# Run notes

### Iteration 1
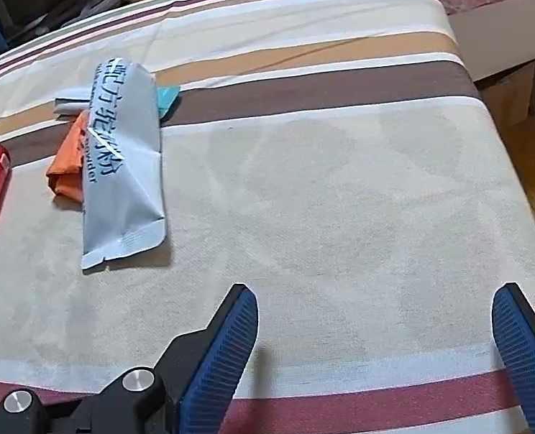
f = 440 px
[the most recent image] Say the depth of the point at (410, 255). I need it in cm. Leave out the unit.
13.7

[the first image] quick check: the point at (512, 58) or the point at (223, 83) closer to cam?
point at (223, 83)


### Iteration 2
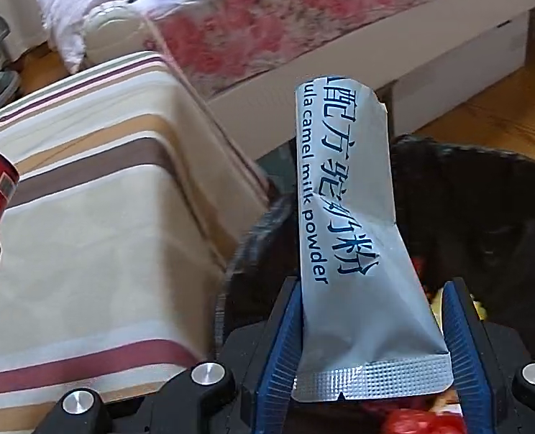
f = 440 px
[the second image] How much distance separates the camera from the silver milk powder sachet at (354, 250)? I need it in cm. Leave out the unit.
10.9

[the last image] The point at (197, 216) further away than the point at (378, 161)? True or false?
true

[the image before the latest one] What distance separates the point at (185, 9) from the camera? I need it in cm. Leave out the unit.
30.1

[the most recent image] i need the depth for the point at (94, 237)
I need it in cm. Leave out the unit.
23.2

